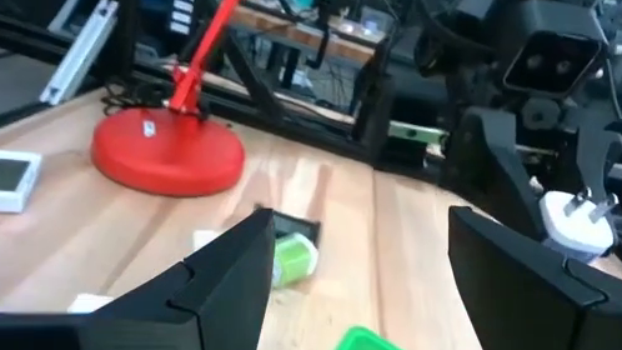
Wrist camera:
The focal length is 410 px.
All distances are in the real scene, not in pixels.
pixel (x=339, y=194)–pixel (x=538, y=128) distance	26 cm
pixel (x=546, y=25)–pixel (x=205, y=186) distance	30 cm
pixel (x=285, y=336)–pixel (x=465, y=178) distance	16 cm
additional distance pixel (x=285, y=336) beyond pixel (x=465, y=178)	4 cm
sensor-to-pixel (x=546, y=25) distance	22 cm
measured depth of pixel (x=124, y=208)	34 cm
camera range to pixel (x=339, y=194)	47 cm
